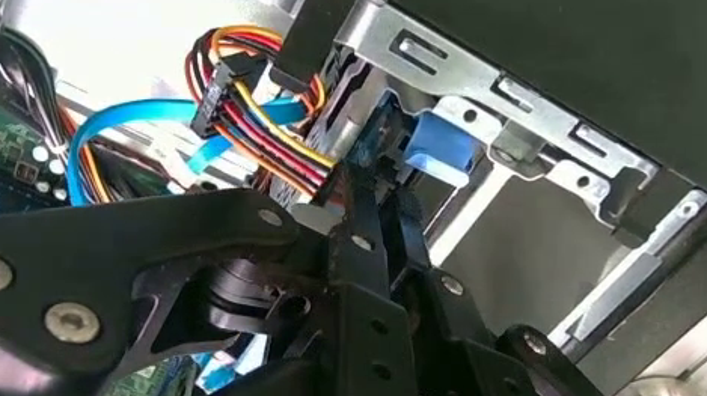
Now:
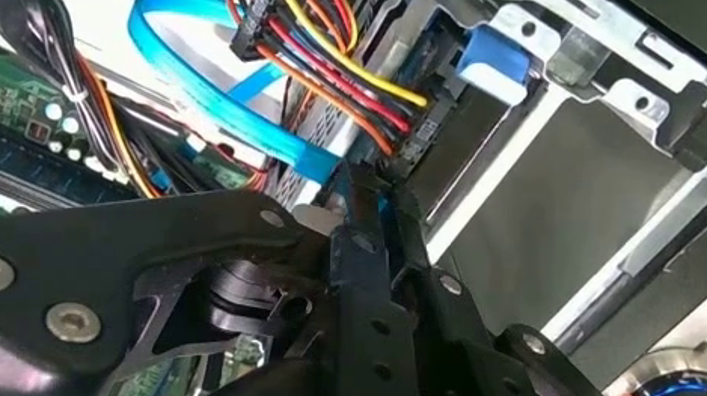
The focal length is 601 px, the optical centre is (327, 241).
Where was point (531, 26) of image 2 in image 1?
[472, 113]
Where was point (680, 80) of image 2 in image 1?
[614, 167]
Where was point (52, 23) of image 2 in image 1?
[32, 79]
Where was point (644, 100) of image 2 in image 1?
[585, 178]
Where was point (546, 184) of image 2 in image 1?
[514, 232]
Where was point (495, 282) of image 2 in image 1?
hidden
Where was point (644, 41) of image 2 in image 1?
[577, 132]
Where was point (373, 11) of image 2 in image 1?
[339, 73]
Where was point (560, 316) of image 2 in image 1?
hidden
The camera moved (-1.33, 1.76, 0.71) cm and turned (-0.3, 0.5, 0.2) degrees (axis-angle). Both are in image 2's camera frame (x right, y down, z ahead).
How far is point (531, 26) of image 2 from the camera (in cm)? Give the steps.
In image 1: (472, 113)
Lens distortion: small
Corrected for the turn = (472, 113) rotated by (0.3, -0.5, -0.2) degrees = (466, 109)
Parallax in y = 109 - 26 = 83 px
Pixels from centre = 109 - 241 = -132 px
Depth = (focal length × move down - pixels from centre × move ahead) / parallax = (601 × 1.76 - (-132) × 0.71) / 83 = (1057.76 - (-93.72)) / 83 = 1151.48 / 83 = 13.9 cm
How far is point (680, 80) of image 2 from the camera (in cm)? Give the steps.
In image 1: (614, 167)
Lens distortion: small
Corrected for the turn = (614, 167) rotated by (0.3, -0.5, -0.2) degrees = (608, 163)
Parallax in y = 163 - 80 = 83 px
Pixels from centre = 163 - 241 = -78 px
Depth = (focal length × move down - pixels from centre × move ahead) / parallax = (601 × 1.76 - (-78) × 0.71) / 83 = (1057.76 - (-55.38)) / 83 = 1113.14 / 83 = 13.4 cm
